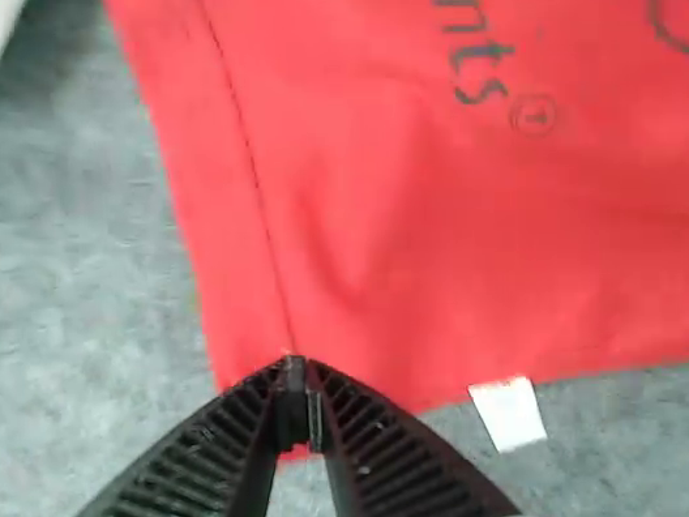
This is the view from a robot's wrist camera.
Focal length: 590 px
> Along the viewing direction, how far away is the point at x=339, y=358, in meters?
Roughly 0.17 meters.
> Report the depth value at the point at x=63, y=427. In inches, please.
Roughly 7 inches.
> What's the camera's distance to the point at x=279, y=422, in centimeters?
Roughly 12 centimeters.
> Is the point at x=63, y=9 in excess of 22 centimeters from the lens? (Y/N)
N.
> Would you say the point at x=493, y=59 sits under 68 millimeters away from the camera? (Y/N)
N.
